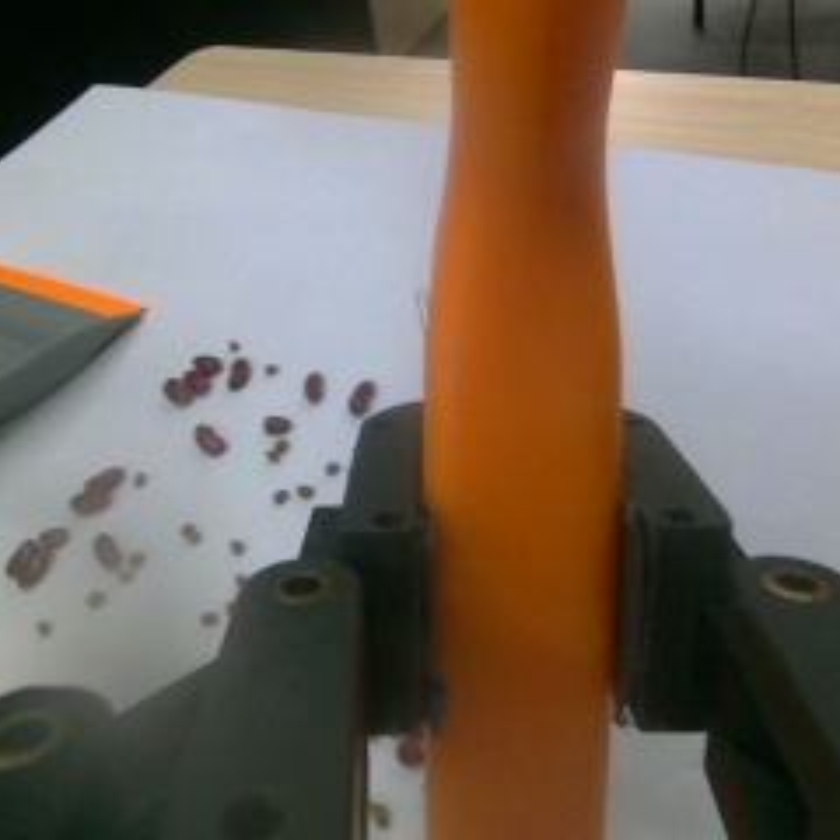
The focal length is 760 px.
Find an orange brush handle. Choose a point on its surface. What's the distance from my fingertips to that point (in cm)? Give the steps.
Where the fingertips would meet: at (492, 463), depth ≈ 11.2 cm
Orange brush handle: at (523, 320), depth ≈ 8.0 cm
Ahead = object depth - fingertip depth = 8.0 - 11.2 = -3.2 cm
Right of the fingertips ≈ 0.1 cm
Down from the fingertips ≈ -1.7 cm
Distance = sqrt(ahead^2 + right^2 + down^2) = sqrt((-3.2)^2 + 0.1^2 + (-1.7)^2) = 3.6 cm
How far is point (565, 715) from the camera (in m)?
0.085
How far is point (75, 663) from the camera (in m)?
0.251
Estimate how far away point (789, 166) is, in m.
0.355
